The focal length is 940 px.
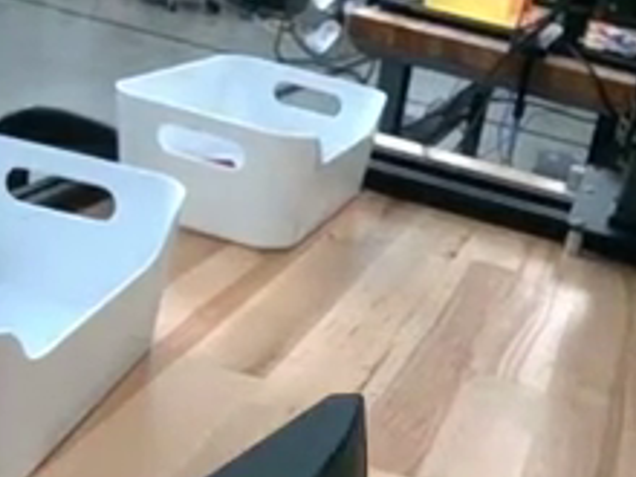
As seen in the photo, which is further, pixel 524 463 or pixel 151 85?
pixel 151 85

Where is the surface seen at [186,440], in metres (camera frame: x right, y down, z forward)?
(-0.055, 0.088, 0.416)

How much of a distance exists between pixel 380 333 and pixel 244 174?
0.465 ft

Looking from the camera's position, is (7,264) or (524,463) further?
(7,264)

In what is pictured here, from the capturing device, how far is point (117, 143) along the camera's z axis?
2.214 ft

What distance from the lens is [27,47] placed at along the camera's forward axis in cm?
505.8

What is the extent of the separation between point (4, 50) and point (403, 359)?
4.803 metres

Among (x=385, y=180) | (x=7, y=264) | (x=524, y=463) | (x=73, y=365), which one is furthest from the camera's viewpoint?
(x=385, y=180)

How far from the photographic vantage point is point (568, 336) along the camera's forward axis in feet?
1.878

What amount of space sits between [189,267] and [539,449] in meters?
0.245

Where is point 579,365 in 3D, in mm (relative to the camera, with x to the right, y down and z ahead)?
(155, 75, 536)

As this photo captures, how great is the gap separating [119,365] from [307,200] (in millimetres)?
229

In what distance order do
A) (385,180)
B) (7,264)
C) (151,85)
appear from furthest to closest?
(385,180), (151,85), (7,264)

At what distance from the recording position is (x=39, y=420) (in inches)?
14.47

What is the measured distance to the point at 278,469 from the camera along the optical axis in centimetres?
8.4

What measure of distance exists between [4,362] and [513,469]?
0.740 feet

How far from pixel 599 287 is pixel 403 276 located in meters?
0.149

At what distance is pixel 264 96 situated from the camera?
2.641ft

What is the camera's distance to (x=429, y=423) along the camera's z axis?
45.4cm

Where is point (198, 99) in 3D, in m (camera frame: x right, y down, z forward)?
(-0.087, -0.105, 0.744)

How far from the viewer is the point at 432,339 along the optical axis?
542 mm

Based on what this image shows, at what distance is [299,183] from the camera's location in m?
0.617
